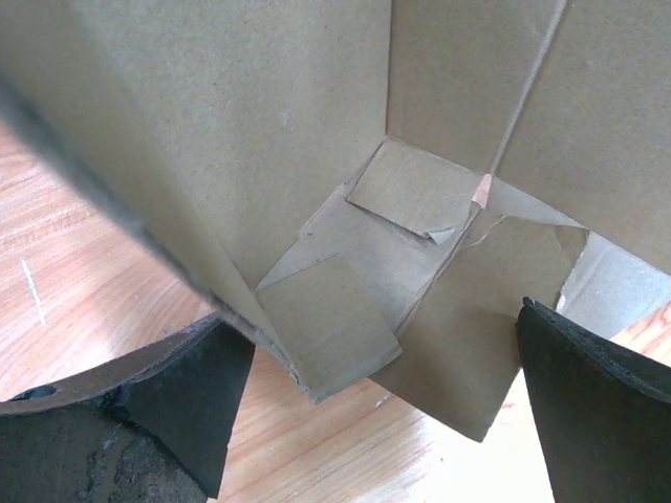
Q: In gripper-forward terms, how far away is the paper box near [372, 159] from the tips? No need to be exact.
A: 6 cm
